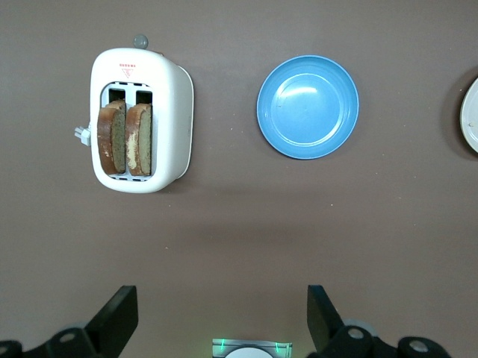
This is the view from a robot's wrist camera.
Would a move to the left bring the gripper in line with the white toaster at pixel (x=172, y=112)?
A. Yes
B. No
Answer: A
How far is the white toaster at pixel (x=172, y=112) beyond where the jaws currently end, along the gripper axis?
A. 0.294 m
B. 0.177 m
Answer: A
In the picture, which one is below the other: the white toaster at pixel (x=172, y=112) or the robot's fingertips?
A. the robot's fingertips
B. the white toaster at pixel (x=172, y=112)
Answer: A
